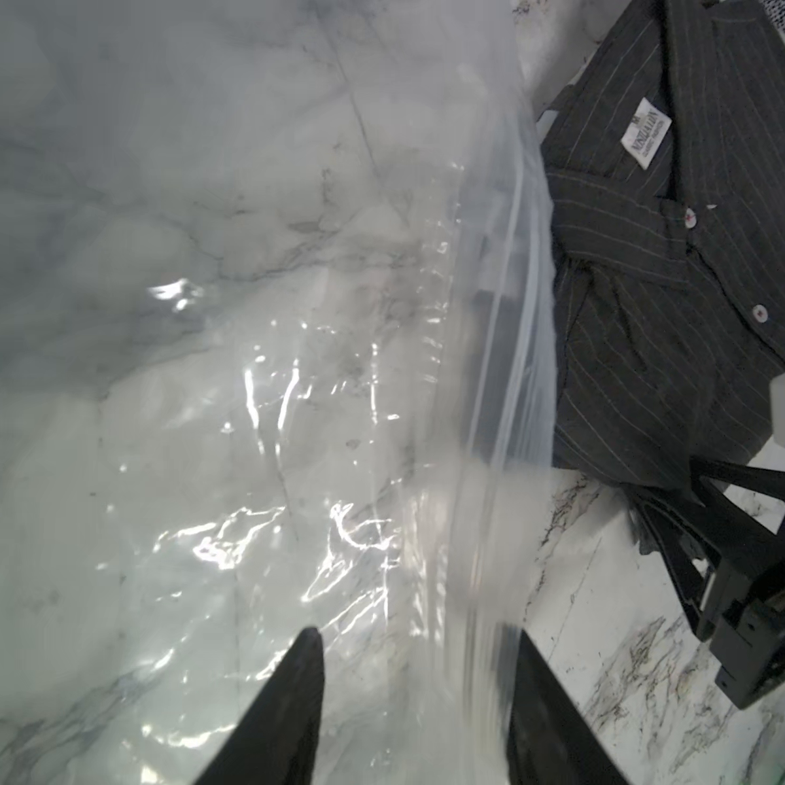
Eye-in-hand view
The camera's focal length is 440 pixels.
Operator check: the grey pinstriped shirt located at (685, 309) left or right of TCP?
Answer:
right
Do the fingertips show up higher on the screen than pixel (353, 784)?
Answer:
yes
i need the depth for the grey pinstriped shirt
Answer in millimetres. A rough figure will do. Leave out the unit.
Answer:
260
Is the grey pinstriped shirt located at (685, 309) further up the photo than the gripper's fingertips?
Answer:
yes
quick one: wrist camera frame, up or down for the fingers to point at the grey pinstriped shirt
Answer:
up
